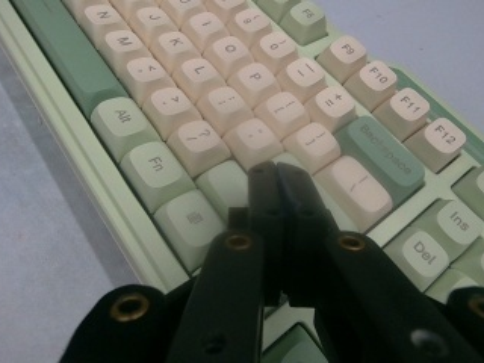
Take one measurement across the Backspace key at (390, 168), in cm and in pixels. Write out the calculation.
True span: about 3.6 cm
Opposite edges: (350, 123), (413, 193)
Apparent span = sqrt((413 - 350)^2 + (193 - 123)^2) = 94 px
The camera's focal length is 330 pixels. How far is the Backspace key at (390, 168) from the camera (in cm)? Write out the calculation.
Depth = focal length * true span / apparent span = 330 * 3.6 / 94 = 12.6 cm
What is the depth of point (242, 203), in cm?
9.5
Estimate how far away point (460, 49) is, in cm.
24.7
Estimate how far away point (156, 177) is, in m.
0.11
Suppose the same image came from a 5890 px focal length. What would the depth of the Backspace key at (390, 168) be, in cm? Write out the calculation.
Depth = focal length * true span / apparent span = 5890 * 3.6 / 94 = 225.6 cm
